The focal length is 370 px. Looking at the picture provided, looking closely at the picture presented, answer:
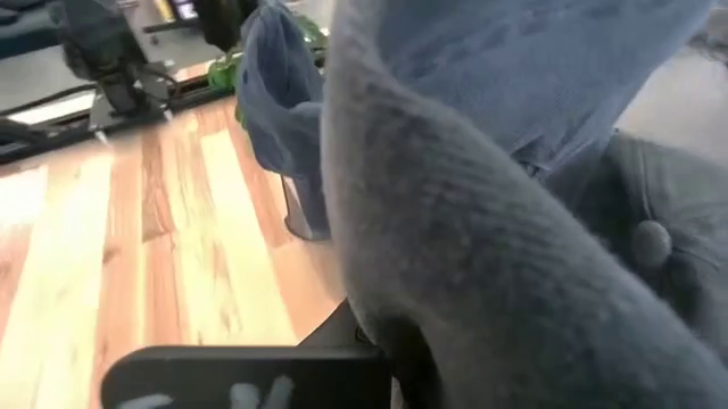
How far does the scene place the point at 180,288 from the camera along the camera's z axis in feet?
1.258

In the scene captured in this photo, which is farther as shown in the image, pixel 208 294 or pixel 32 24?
pixel 32 24

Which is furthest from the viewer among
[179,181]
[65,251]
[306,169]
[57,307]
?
[179,181]

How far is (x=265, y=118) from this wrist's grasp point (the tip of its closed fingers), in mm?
180

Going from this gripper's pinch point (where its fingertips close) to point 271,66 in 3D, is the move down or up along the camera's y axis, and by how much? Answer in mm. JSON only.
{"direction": "up", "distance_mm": 119}

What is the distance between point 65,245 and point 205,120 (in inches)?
10.82

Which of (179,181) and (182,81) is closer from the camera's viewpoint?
(179,181)

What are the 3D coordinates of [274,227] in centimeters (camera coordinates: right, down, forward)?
(-10.8, 2.3, 42.9)

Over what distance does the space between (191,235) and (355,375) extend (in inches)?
17.67

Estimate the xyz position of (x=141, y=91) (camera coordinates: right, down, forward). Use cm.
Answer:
(-38.1, -19.6, 61.8)

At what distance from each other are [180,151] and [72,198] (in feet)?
0.505

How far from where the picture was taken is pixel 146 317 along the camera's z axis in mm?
362

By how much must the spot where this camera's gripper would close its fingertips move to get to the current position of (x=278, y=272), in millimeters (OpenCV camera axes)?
(-104, 49, 276)

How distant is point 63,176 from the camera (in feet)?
1.793

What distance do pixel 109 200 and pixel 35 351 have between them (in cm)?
21.2

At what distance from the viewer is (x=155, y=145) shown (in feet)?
1.901

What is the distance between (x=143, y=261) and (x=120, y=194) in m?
0.147

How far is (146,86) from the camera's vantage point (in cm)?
62.2

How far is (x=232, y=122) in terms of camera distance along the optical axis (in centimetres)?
60.5

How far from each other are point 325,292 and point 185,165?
0.317 m

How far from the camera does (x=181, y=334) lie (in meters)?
0.345

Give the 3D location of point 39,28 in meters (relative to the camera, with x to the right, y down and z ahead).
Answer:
(-0.861, -0.469, 0.962)

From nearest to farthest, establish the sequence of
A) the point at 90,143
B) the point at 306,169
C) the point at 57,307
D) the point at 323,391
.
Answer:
the point at 323,391, the point at 306,169, the point at 57,307, the point at 90,143

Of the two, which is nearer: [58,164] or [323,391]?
[323,391]

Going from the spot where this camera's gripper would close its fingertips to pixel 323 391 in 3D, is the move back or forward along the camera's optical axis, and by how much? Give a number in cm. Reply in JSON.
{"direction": "back", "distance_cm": 7.2}

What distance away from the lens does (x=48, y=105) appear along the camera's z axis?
2.232 ft

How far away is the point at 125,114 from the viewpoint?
61.3cm
